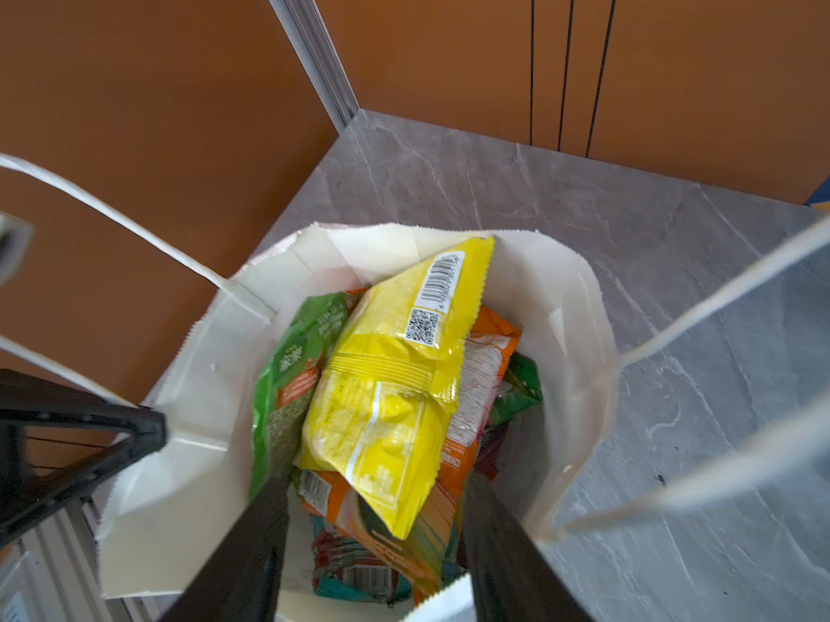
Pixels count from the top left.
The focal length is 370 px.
Looking at the image, is the green packet located at (x=289, y=374) situated on the gripper's left or right?
A: left
B: right
A
Along the approach vector, what's the offset from the TCP to the green packet located at (x=289, y=374)?
A: 331 mm
B: 62 mm
C: 190 mm
D: 109 mm
D
The yellow snack packet located at (x=384, y=404): still ahead of the fingertips after they advance 100 mm in the direction they face?
A: No
B: Yes
A
What lateral offset separates the yellow snack packet located at (x=384, y=404) from the gripper's fingertips? Report lengths in mm.
Right 6 mm.
